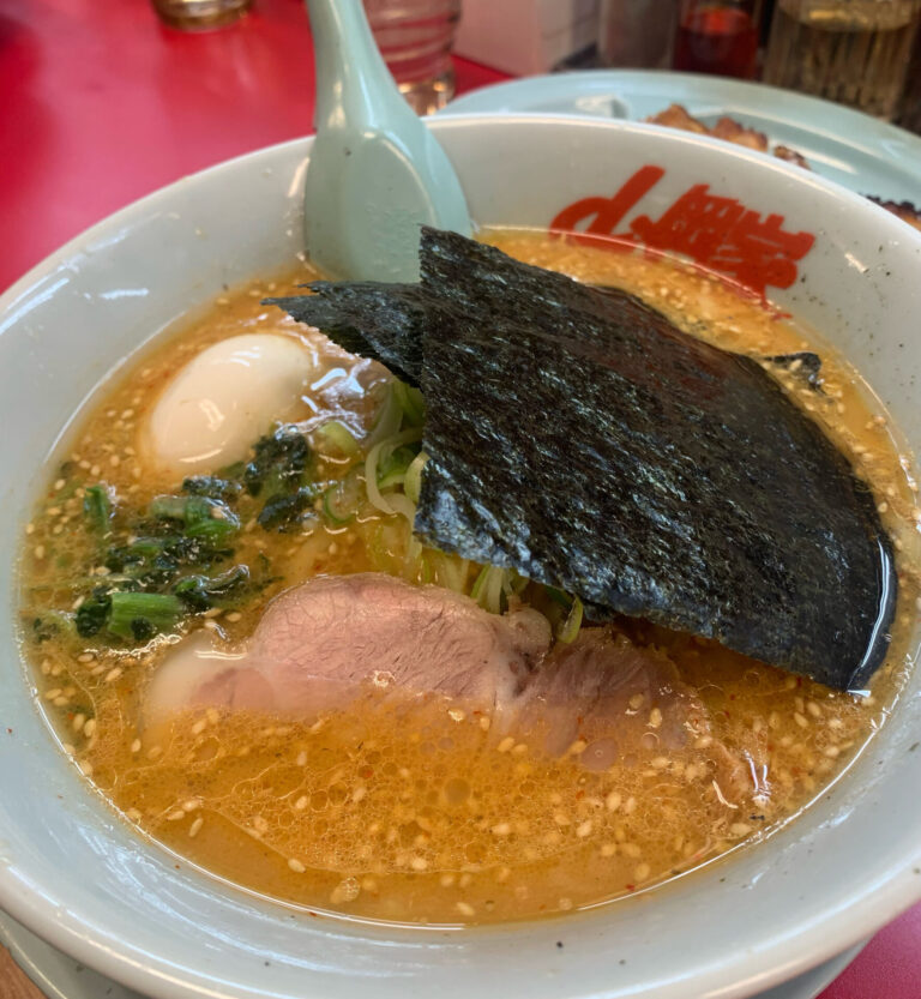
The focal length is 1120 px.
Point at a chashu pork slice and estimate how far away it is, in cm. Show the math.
Location: (446, 665)
Edge pixels: (187, 641), (705, 708)
Span in pixels = sqrt((705 - 187)**2 + (708 - 641)**2) = 522 px
Real span ~ 9.4 cm
Distance = focal length * real span / span in pixels = 1120 * 9.4 / 522 = 20.2 cm
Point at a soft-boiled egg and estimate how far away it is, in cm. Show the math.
Location: (227, 402)
Edge pixels: (148, 456), (306, 348)
Span in pixels = sqrt((306 - 148)**2 + (456 - 348)**2) = 191 px
Real span ~ 4.1 cm
Distance = focal length * real span / span in pixels = 1120 * 4.1 / 191 = 24.0 cm
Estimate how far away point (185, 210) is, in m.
0.251
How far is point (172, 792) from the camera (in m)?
0.189
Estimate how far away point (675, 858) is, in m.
0.177
